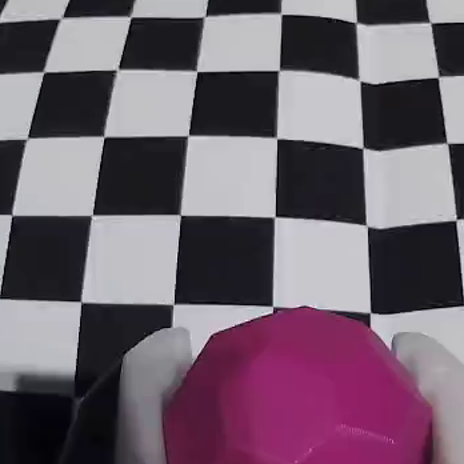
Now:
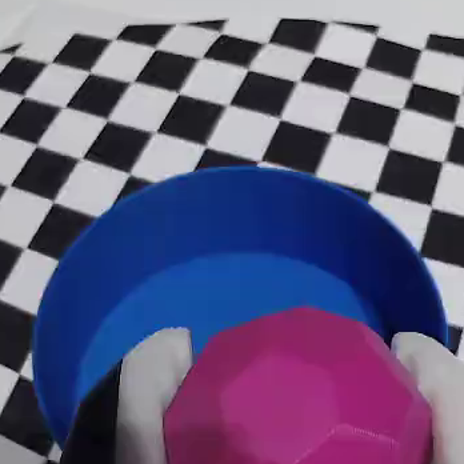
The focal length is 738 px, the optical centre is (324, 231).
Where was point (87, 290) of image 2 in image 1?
out of view
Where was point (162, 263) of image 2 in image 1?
out of view
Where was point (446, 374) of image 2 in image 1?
on the gripper
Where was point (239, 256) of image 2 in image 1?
out of view
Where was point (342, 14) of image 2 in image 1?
out of view
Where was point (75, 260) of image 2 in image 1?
out of view
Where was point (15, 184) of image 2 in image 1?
out of view
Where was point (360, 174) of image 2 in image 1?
out of view
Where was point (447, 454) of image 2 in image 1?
on the gripper
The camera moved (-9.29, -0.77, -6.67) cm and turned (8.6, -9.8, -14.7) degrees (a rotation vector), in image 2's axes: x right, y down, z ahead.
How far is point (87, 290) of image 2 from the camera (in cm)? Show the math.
Match in image 1: out of view, so can't triangulate
Depth ≈ 19.6 cm
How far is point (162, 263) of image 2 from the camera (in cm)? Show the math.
Match in image 1: out of view, so can't triangulate
Depth ≈ 22.1 cm
